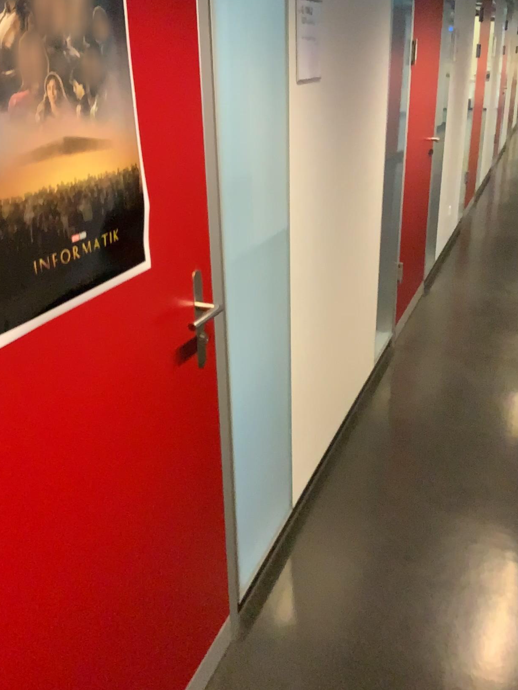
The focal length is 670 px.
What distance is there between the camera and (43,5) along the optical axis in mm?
913

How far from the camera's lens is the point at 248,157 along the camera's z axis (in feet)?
5.67

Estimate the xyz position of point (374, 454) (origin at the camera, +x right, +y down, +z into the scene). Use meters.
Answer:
(0.49, 0.46, 2.87)

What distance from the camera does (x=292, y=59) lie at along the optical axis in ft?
6.34

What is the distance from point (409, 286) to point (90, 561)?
11.5 ft

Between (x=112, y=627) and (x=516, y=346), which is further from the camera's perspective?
(x=516, y=346)

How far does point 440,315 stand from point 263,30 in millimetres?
2972

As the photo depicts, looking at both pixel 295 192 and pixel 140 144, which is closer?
pixel 140 144

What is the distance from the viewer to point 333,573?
2.21 meters

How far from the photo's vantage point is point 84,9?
997 mm

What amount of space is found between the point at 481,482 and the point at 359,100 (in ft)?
5.14

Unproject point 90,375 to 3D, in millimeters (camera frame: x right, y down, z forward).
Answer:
(-290, 52, 1164)

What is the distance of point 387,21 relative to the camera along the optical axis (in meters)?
2.85

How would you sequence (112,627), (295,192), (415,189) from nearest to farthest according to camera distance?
(112,627) → (295,192) → (415,189)

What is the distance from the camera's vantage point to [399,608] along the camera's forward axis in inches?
80.9

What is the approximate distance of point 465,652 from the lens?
6.23ft

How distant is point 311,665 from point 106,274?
131 centimetres

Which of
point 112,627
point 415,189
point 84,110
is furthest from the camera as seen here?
point 415,189

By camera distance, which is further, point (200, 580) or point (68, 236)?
point (200, 580)

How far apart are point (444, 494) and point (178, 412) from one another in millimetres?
1450

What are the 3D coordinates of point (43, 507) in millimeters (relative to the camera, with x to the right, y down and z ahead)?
(-347, 261, 1091)

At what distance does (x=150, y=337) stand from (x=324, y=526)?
1.36 metres

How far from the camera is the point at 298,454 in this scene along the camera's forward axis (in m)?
2.45
